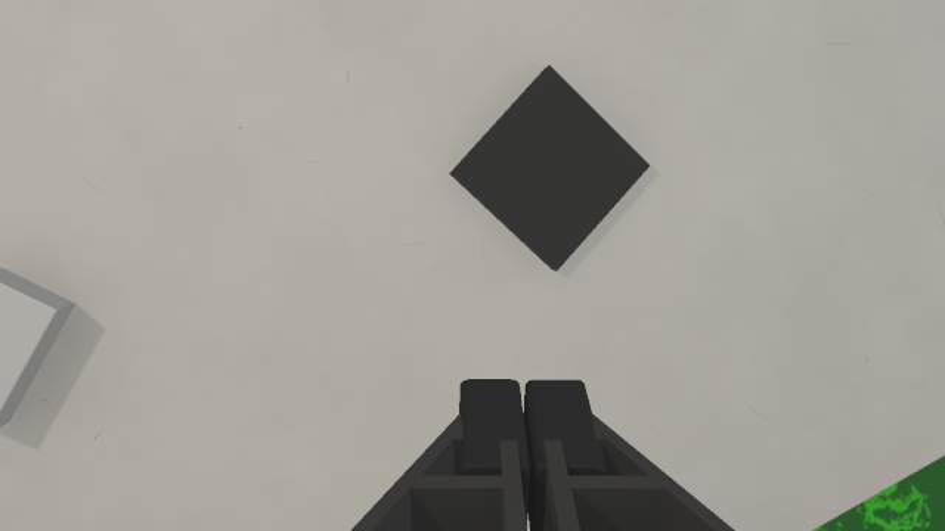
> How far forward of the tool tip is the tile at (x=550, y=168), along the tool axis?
24.2 centimetres
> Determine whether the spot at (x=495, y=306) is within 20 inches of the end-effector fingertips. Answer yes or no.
yes
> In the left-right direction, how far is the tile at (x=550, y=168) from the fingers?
right by 3.1 centimetres
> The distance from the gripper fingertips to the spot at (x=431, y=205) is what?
24.1 centimetres
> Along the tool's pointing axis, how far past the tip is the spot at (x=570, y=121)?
25.1 centimetres
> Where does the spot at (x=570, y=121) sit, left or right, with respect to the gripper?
right
